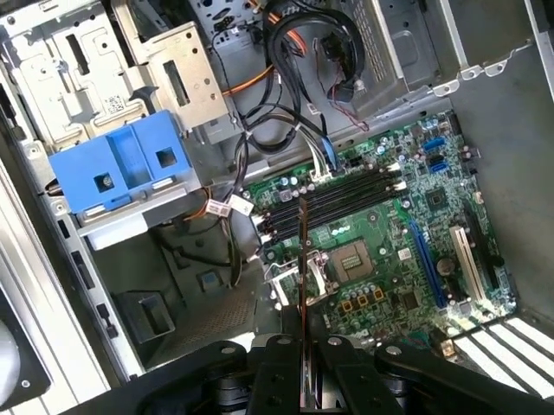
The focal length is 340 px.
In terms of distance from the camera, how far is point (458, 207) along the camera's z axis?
1.217ft

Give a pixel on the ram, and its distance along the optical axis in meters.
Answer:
(344,201), 0.364 meters

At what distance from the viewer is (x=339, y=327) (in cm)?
38.8

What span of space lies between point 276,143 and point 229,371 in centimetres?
29.4

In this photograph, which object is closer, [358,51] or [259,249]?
[358,51]

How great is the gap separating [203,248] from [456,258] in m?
0.283

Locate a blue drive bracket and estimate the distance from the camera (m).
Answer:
(122, 169), 0.216 m

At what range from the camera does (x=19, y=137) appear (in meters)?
0.213

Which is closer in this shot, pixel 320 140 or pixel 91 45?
pixel 91 45

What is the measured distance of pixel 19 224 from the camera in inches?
15.50

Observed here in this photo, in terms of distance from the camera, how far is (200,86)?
8.44 inches

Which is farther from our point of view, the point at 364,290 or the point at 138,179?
the point at 364,290

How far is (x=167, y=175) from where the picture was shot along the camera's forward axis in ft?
0.700

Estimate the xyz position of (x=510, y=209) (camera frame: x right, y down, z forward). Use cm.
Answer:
(23.1, -0.1, 33.7)

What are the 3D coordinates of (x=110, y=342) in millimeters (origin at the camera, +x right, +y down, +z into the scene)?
(-114, 90, 231)

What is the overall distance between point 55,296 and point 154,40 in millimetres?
343

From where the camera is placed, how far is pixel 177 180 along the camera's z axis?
0.223 m

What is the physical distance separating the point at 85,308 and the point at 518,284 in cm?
42.1

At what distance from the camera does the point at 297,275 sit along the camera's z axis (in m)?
0.379
